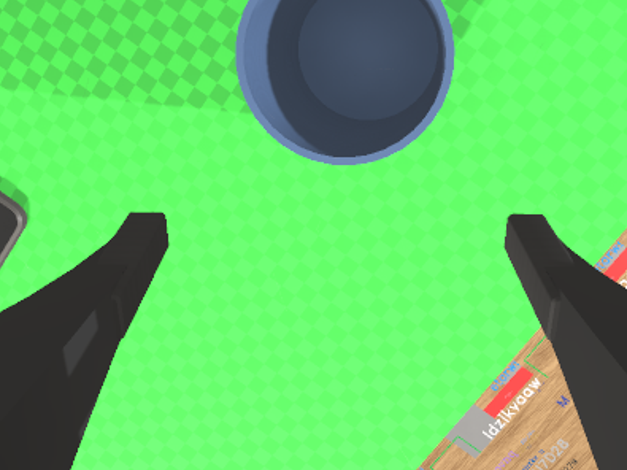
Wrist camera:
Query: Given the gripper's current pointing direction, how far ahead of the fingertips is the mug?
(A) 0.319 m (B) 0.212 m
Result: B
Query: How much reach is still needed along the approach axis to get level with the point at (384,462)?
(A) 0.088 m (B) 0.165 m (C) 0.047 m
Result: B
Query: camera view, up or down, to get the fingers pointed at the point at (384,462)
(A) up (B) down
Result: B
Query: Which way should I jog the tool to line it up with the point at (384,462), left or right?
(A) left (B) right
Result: B
